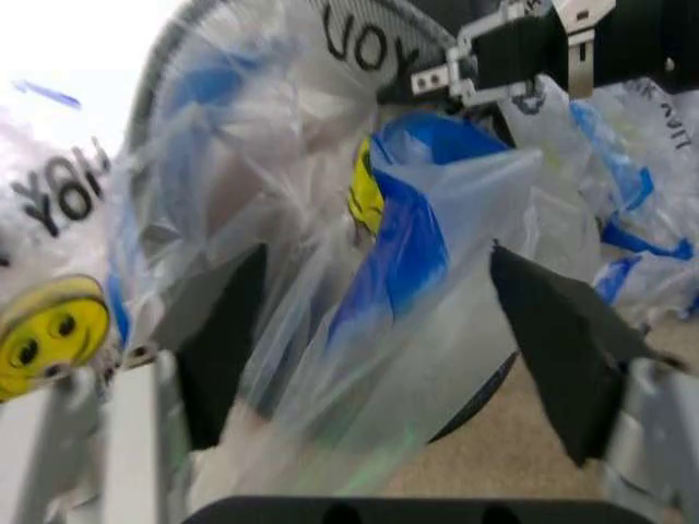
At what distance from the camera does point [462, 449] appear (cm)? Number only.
53.6
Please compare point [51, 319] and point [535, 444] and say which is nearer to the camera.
point [51, 319]
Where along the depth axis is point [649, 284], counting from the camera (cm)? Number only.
51.6
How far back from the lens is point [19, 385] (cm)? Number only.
33.5
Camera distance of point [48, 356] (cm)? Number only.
35.3
